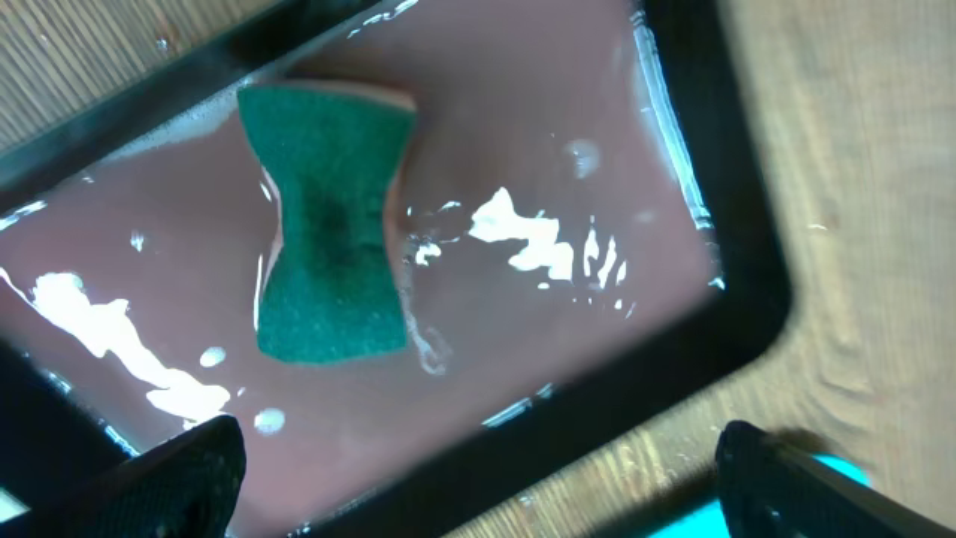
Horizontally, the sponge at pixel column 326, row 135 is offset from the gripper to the left.
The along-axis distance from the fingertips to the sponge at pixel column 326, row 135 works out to 3.0 inches.
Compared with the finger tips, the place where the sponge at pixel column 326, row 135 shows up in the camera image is higher.
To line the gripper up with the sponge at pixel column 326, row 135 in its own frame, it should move 1.8 inches left and 1.8 inches up.
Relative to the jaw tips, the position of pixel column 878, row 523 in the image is lower.
